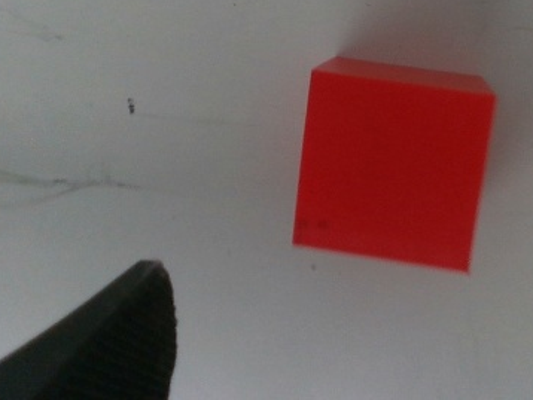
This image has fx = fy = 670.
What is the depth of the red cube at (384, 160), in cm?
17.4
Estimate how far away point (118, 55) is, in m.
0.228
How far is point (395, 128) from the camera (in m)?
0.174
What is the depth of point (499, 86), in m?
0.215
